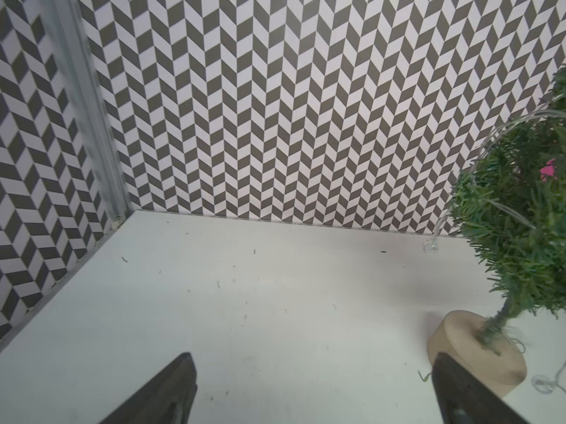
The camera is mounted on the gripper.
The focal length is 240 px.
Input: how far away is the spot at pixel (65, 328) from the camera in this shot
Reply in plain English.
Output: The range from the camera to the spot at pixel (65, 328) is 30.1 cm.
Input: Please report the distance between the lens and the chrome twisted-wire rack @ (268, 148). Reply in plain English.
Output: I don't see the chrome twisted-wire rack anywhere in the frame.
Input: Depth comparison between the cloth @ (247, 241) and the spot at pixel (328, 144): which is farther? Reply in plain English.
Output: I can't spot any cloth.
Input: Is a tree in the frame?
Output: Yes
